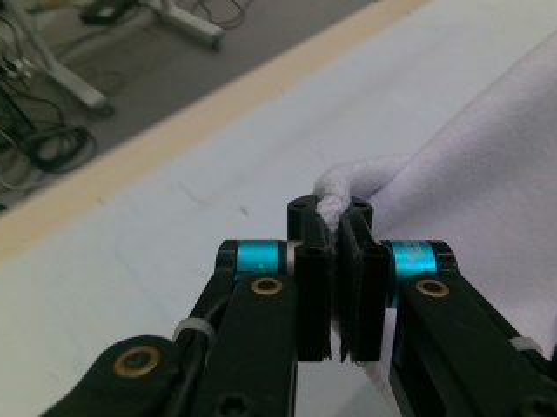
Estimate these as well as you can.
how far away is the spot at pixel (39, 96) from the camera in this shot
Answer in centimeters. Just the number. 156.6
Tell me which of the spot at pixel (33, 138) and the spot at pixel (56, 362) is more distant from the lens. spot at pixel (33, 138)
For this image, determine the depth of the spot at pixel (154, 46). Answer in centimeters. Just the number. 170.5
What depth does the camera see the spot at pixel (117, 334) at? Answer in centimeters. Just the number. 24.8
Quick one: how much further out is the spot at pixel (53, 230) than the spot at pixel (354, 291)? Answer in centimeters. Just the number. 22.9
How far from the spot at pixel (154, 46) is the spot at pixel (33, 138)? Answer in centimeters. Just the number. 65.8
